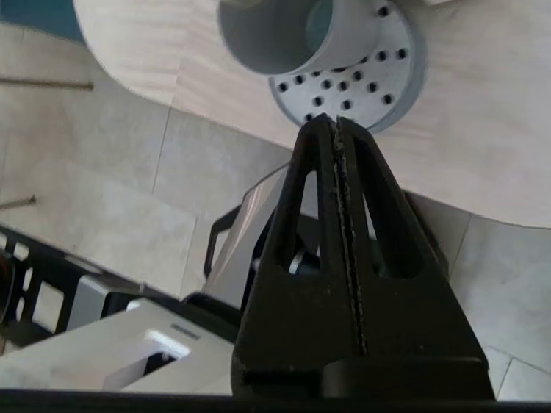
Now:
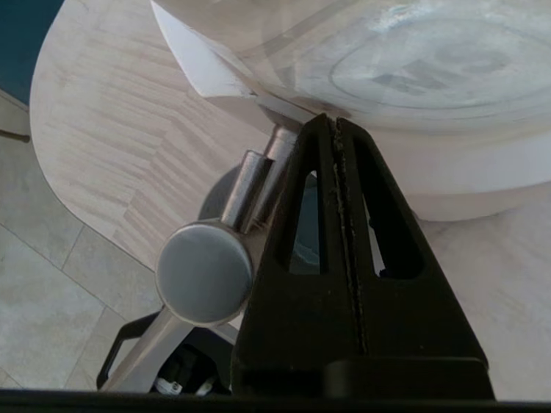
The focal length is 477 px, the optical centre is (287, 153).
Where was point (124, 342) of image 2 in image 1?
[218, 236]
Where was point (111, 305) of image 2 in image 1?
[201, 215]
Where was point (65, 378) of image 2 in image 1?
[179, 282]
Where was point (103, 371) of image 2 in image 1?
[206, 264]
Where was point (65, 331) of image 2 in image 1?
[169, 244]
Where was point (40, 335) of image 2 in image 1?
[149, 252]
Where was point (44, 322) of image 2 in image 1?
[150, 241]
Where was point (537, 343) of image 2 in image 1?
out of view
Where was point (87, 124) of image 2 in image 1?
[127, 15]
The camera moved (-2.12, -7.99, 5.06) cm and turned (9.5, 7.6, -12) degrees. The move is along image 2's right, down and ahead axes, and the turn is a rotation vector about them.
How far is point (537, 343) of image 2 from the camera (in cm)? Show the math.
Match in image 1: out of view, so can't triangulate
Depth by eye: about 30.5 cm
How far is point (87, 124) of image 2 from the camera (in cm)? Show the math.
Match in image 1: (127, 15)
Lens distortion: small
With the camera's turn undone = (127, 15) rotated by (-9.5, -7.6, 12) degrees = (86, 56)
Parallax in y = 56 - 124 = -68 px
Pixels from centre = 56 - 153 = -97 px
Depth = (focal length * move down - pixels from centre * move ahead) / parallax = (477 * (-7.99) - (-97) * 5.06) / (-68) = (-3811.23 - (-490.82)) / (-68) = -3320.41 / (-68) = 48.8 cm
